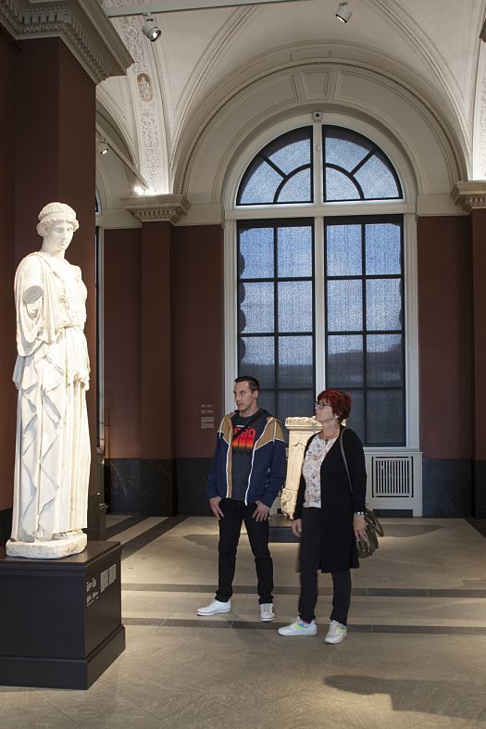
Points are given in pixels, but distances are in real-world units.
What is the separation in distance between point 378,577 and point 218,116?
25.3 feet

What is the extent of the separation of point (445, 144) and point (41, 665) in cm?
955

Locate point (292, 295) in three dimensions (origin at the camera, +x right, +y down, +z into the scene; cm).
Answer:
(77, -107, 1151)

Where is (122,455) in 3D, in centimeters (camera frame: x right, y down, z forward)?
(-185, 140, 1145)

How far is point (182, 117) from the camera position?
10967 mm

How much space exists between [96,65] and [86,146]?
0.70 m

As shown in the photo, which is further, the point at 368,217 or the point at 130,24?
the point at 368,217

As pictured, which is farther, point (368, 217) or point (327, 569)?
point (368, 217)

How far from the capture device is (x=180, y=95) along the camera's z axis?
1079 cm

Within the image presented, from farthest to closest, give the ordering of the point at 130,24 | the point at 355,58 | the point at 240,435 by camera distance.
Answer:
the point at 355,58 > the point at 130,24 > the point at 240,435

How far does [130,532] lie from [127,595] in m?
3.44

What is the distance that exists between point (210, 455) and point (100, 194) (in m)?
4.49

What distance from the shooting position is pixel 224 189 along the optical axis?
38.2 ft

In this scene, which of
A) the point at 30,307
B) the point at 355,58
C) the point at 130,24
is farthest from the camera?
the point at 355,58

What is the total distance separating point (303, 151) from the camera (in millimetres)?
11654

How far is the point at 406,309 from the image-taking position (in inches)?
440

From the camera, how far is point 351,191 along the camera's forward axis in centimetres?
1151

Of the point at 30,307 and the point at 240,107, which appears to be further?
the point at 240,107

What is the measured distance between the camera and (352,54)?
11.1 meters

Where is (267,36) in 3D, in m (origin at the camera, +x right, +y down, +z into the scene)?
(0.36, -4.70, 10.65)

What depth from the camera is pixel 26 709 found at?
12.2 ft

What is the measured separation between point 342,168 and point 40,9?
6.77m

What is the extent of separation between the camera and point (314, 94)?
11.4 m
